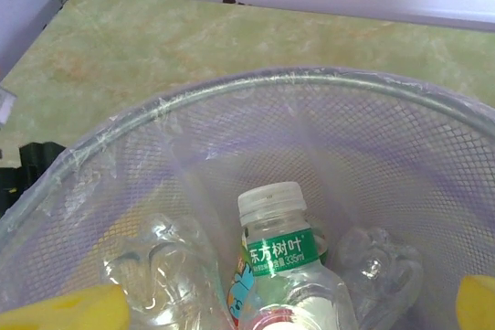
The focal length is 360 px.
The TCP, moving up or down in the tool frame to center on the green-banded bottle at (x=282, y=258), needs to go 6 centimetres down.
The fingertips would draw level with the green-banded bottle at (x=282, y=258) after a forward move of 8 centimetres.
